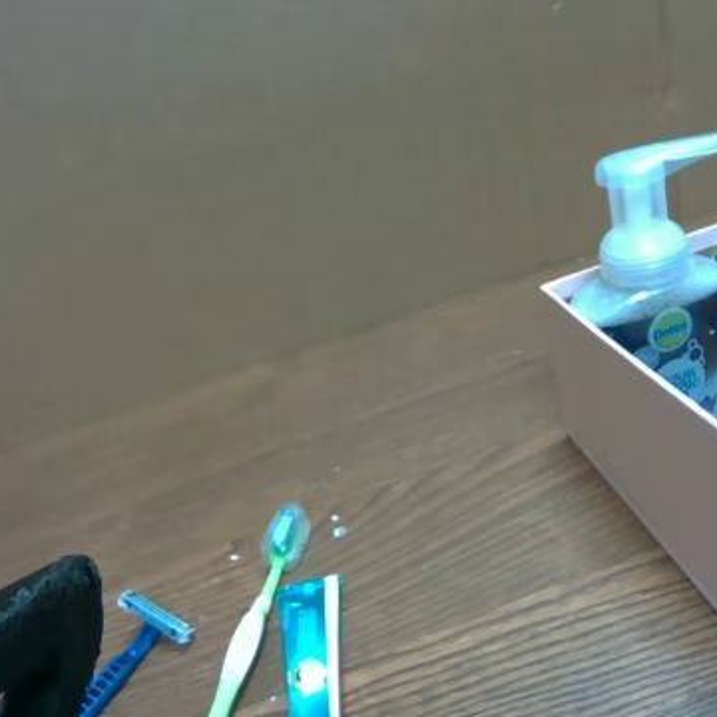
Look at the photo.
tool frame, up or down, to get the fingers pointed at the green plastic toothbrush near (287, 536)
down
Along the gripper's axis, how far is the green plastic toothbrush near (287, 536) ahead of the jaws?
~8.6 in
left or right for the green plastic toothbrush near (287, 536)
left
